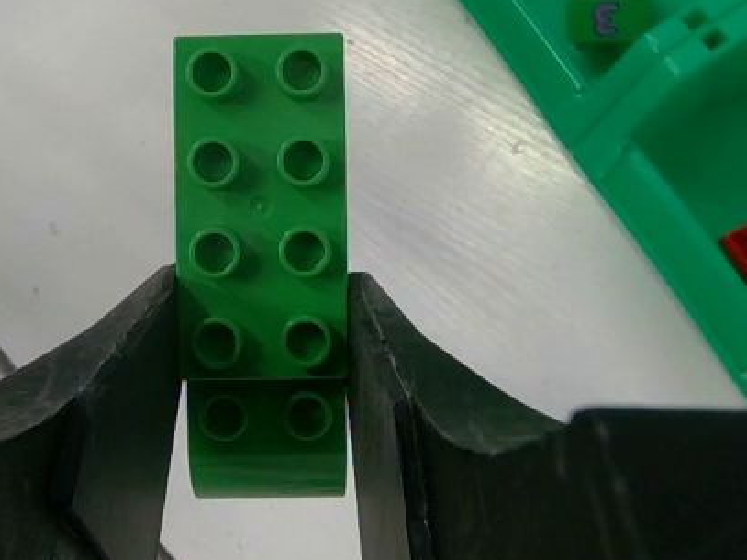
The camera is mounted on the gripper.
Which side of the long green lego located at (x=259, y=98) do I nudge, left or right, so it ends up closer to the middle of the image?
left
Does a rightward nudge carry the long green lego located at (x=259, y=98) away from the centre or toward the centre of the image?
toward the centre
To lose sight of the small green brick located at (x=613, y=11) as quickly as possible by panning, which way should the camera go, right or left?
left
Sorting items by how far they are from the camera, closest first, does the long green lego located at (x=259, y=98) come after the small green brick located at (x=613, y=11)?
no
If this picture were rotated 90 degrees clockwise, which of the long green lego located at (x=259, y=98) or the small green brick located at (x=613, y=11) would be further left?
the long green lego
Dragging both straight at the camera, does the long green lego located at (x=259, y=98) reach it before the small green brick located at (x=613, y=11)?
yes
